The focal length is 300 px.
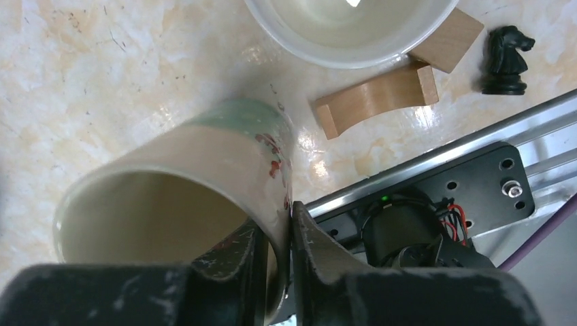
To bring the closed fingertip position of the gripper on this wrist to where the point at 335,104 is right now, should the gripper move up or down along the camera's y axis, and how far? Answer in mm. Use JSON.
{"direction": "up", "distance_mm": 62}

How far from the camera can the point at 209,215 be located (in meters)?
0.17

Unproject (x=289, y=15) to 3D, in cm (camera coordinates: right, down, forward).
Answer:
(0.0, -9.9, 19.4)

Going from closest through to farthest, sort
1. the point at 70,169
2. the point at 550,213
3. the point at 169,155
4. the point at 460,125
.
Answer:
the point at 169,155 < the point at 460,125 < the point at 550,213 < the point at 70,169

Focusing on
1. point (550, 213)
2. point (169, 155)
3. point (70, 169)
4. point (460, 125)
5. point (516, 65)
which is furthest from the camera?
point (70, 169)

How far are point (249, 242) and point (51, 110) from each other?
246mm

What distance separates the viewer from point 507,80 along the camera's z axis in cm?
18.4

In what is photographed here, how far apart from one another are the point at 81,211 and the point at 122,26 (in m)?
0.15

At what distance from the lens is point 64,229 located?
10.6cm

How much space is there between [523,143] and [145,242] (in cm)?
26.2

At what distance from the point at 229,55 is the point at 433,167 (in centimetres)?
17.8

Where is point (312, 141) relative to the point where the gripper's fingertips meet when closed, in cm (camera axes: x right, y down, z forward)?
(2.3, -3.9, 8.3)

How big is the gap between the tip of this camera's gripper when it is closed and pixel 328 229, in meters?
0.12

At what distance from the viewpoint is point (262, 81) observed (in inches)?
8.46

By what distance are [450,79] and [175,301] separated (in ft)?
0.73

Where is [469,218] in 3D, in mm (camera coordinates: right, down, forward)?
(148, 44, 239)

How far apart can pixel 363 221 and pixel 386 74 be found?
11.6 cm

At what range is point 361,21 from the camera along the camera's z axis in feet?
0.62

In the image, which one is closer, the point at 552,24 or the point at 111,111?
the point at 552,24

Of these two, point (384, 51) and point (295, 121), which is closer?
point (384, 51)

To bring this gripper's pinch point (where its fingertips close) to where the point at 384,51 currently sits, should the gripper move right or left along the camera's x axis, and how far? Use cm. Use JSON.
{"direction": "right", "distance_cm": 4.0}

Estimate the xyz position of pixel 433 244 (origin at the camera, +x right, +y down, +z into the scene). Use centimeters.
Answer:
(7.9, 4.3, 15.8)

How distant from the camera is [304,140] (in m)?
0.23

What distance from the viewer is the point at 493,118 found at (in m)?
0.21

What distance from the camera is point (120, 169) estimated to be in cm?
9.3

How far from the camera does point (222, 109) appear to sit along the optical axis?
0.19 m
